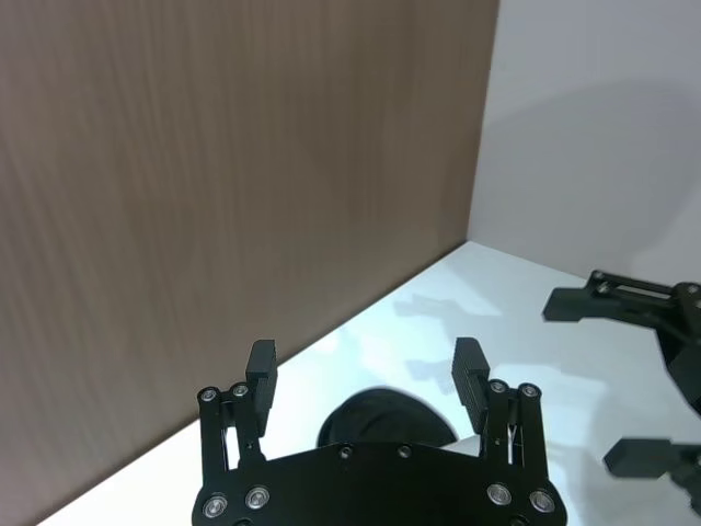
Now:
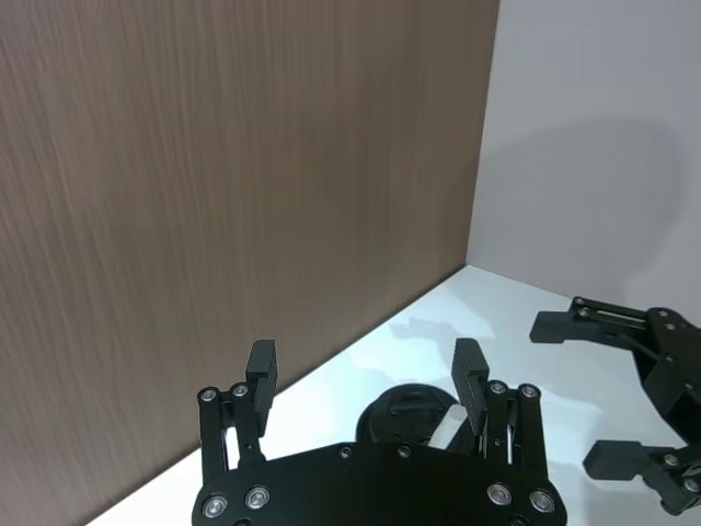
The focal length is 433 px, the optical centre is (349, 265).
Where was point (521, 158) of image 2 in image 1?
[527, 126]
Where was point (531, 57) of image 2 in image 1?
[538, 16]
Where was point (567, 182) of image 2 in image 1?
[575, 151]
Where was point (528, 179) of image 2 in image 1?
[534, 149]
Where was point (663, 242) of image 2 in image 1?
[676, 213]
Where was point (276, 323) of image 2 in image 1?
[267, 300]
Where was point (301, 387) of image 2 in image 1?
[295, 367]
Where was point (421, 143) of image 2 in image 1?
[420, 109]
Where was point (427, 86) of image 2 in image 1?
[427, 46]
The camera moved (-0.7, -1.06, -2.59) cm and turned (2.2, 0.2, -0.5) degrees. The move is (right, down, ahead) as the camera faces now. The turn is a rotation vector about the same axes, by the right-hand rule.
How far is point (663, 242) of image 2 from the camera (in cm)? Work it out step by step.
Match in image 1: (676, 213)
Lens distortion: small
Without the rotation = (676, 213) rotated by (-2.2, -0.2, 0.5) degrees = (673, 233)
Shift in x = 673 - 663 = 10 px
Pixels from centre = 673 - 349 = 324 px
Depth = (focal length × move right - pixels from centre × move ahead) / shift = (433 × (-0.7) - 324 × (-2.59)) / 10 = (-303.1 - (-839.16)) / 10 = 536.06 / 10 = 53.6 cm
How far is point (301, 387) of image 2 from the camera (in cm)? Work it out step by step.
Match in image 1: (295, 367)
Lens distortion: small
Without the rotation = (295, 367) rotated by (-2.2, -0.2, 0.5) degrees = (292, 384)
Shift in x = 292 - 301 = -9 px, too small to triangulate
Estimated depth ≈ 45.9 cm
